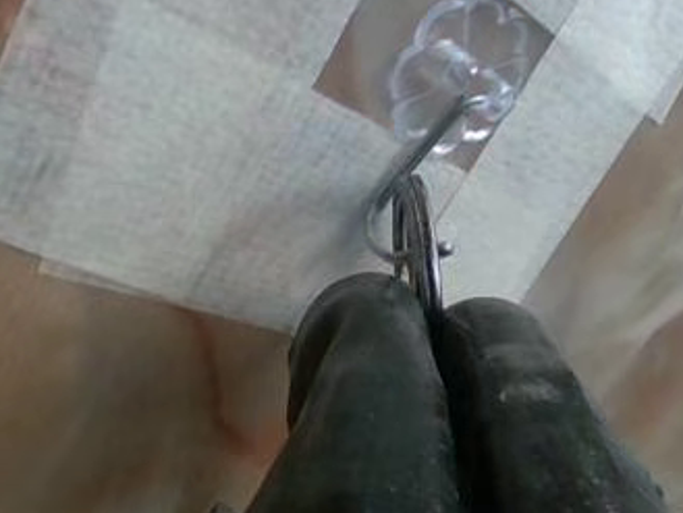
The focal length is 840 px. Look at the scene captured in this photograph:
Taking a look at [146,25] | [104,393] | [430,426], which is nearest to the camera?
[430,426]

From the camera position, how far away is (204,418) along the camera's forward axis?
4.94 inches

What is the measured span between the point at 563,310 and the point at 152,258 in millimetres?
87

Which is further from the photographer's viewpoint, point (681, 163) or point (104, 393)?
point (681, 163)

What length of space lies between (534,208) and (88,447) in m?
0.079

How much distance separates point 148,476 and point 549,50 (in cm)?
8.7

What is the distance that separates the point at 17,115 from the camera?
89mm

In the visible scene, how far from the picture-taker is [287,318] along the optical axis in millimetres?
123

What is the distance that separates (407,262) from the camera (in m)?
0.114

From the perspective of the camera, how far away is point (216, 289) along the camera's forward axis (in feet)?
0.372

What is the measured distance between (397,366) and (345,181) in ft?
0.153

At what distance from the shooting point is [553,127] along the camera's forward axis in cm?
13.1

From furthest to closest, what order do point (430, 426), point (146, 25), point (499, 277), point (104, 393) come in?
point (499, 277) → point (104, 393) → point (146, 25) → point (430, 426)

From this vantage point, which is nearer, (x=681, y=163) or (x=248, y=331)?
(x=248, y=331)

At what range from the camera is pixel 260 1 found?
96 millimetres

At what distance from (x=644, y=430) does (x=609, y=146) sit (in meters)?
0.100

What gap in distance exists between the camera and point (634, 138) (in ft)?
0.471

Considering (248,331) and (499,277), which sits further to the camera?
(499,277)

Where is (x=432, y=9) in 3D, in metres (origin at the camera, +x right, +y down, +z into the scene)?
(0.012, -0.032, 0.108)

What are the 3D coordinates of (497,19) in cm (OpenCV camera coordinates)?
(2.1, -3.2, 11.4)

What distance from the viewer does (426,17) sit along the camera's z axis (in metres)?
0.109

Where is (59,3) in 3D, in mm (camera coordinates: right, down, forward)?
(-28, -26, 85)

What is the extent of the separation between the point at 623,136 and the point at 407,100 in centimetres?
4.8
